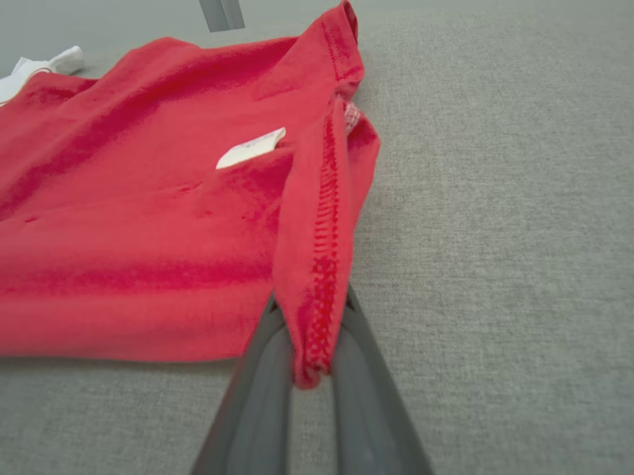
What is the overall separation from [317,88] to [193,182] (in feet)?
0.304

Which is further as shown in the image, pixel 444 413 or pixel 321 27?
pixel 321 27

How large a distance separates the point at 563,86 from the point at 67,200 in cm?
28.5

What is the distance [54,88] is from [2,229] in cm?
14.7

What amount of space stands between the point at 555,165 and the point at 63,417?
0.757 ft

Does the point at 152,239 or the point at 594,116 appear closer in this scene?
the point at 152,239

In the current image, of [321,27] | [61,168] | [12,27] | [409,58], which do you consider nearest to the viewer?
[61,168]

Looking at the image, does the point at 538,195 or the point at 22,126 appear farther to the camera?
the point at 22,126

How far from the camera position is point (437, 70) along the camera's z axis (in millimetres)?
216

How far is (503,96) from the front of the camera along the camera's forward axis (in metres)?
0.191

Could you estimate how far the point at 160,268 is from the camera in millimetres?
119

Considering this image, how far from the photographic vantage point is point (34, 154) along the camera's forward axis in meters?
0.187

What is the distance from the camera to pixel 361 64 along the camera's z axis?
0.627ft

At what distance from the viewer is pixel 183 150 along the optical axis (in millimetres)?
168

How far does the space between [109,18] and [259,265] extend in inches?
30.24

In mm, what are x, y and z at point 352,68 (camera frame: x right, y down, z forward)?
(21, -99, 191)

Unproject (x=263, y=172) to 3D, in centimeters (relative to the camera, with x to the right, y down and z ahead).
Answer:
(-2.1, -2.5, 12.7)

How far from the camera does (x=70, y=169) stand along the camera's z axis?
17.5 cm

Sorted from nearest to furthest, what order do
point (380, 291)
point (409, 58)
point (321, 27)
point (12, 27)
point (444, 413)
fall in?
point (444, 413) → point (380, 291) → point (321, 27) → point (409, 58) → point (12, 27)

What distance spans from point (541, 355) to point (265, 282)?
0.314ft

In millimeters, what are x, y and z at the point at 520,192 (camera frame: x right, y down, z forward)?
(89, -20, 147)

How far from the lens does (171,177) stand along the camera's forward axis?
0.513 feet

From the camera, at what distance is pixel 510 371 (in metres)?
0.108
